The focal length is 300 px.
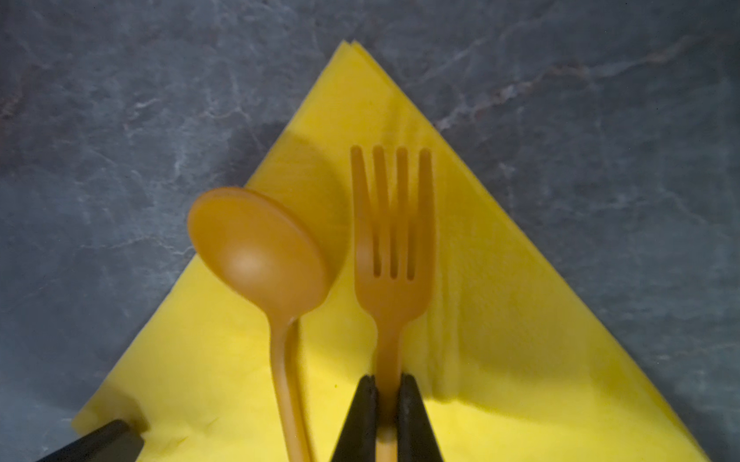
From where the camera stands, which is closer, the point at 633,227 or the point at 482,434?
the point at 633,227

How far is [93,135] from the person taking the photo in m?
0.10

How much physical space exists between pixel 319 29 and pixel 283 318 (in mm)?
77

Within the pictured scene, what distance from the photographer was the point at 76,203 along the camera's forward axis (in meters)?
0.12

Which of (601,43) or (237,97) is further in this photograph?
(237,97)

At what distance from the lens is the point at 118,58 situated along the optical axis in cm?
9.2

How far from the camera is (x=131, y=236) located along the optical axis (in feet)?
0.37

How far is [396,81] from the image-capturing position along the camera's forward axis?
2.88 inches

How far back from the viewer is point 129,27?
0.287ft

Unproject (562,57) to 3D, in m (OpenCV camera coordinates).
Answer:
(0.043, -0.036, 0.063)

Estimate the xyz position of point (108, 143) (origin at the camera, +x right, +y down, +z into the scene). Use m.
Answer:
(-0.087, -0.027, 0.102)

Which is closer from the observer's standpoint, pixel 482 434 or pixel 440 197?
pixel 440 197

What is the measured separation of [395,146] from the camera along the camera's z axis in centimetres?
7.5

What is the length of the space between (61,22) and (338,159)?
0.09 metres

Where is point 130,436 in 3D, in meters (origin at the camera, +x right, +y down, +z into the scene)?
(-0.101, 0.082, 0.133)

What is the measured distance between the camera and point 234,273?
8.9cm

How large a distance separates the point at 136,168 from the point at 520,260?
0.12 metres

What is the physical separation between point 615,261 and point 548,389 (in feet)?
0.13

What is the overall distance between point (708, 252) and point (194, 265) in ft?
0.49

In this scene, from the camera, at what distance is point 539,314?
8.0 cm

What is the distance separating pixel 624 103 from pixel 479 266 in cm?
4.8
